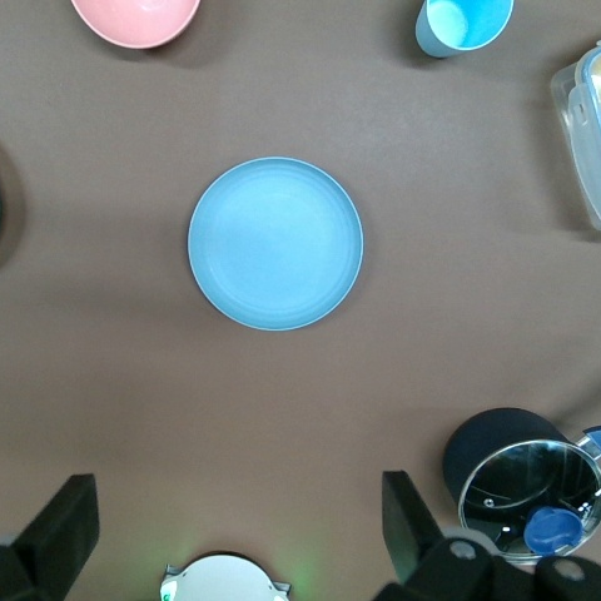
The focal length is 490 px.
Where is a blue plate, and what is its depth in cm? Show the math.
Location: (276, 242)
Edge pixels: (188, 244), (363, 244)
Apparent span = 363 - 188 = 175 px
Actual span ≈ 20.4 cm
Depth = focal length · actual span / apparent span = 490 · 20.4 / 175 = 57.1 cm
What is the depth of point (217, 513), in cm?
67.7
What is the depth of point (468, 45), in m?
0.482
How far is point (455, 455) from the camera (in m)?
0.604
